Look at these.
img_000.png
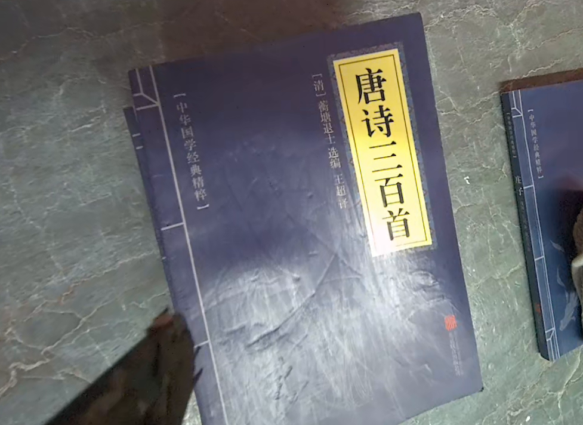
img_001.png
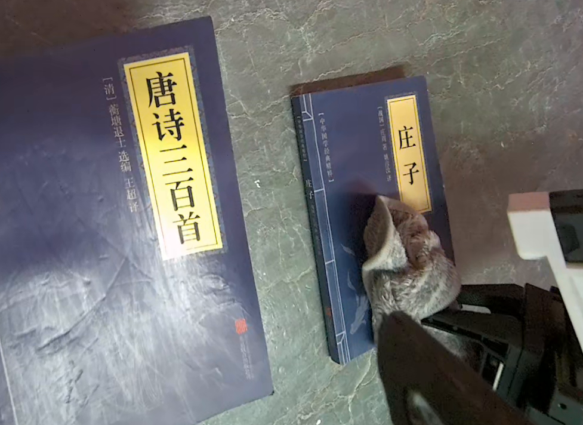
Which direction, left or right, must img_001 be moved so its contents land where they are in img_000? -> right
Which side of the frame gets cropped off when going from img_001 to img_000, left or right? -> right
